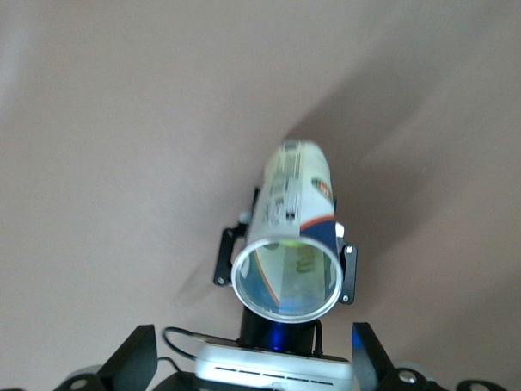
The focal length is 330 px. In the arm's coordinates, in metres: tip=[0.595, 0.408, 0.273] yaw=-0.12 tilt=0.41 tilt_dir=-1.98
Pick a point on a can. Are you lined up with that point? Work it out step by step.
Can: at (297, 236)
Going straight down, the gripper lands at: (294, 147)
Error right in the picture: about 0.016 m
Error up in the picture: about 0.015 m (measured in the arm's xy plane; from this camera angle, the point appears below the landing spot)
Picture right, in the arm's axes = (cos(yaw), sin(yaw)) = (cos(-0.12), sin(-0.12)) = (0.993, -0.120)
Picture up, in the arm's axes = (-sin(yaw), cos(yaw)) = (0.120, 0.993)
Move = error right * picture right + error up * picture up = 0.016 * (0.993, -0.120) + 0.015 * (0.120, 0.993) = (0.018, 0.013) m
Goal = tip + move = (0.595, 0.408) + (0.018, 0.013) = (0.613, 0.421) m
Distance to move = sqrt(0.018^2 + 0.013^2) = 0.022 m
Lined up (within 0.02 m)? 0.022 >= 0.02, so no
